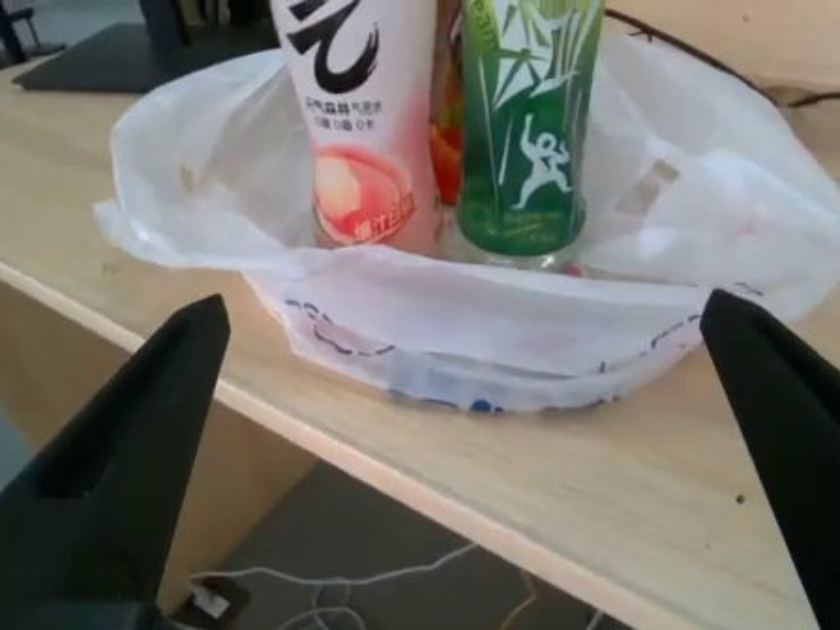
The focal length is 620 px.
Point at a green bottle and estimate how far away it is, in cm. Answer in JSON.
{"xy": [525, 130], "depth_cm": 27.1}
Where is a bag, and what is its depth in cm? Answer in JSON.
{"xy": [728, 207], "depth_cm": 27.6}
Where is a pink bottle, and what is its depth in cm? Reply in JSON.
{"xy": [357, 113], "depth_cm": 24.2}
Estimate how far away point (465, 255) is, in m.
0.322
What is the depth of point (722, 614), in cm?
19.6
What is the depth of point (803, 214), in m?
0.252
